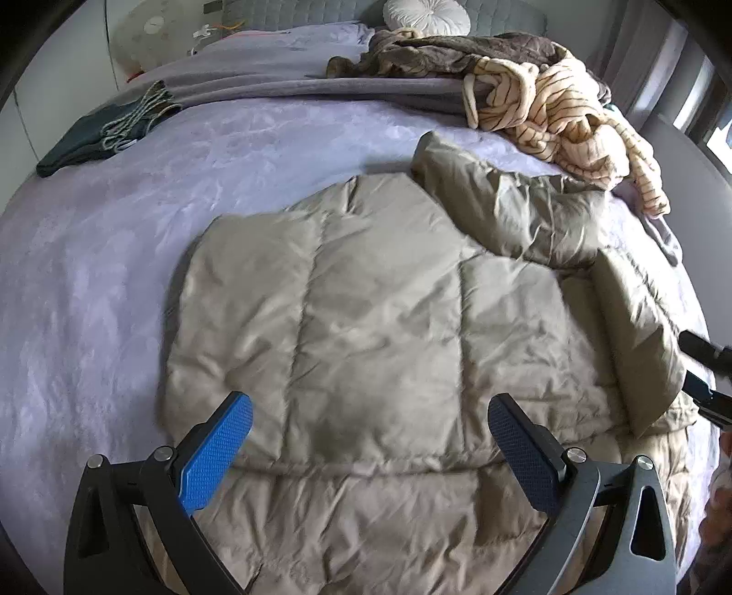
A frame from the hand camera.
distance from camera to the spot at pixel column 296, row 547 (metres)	0.104
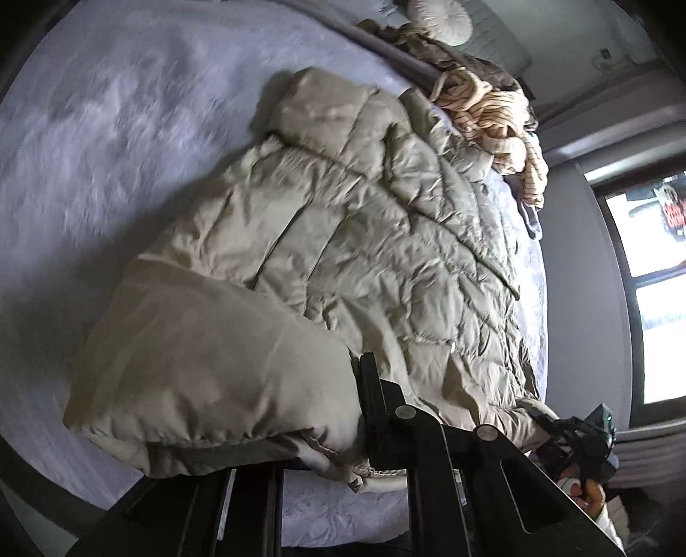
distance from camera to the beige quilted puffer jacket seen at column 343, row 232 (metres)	0.228
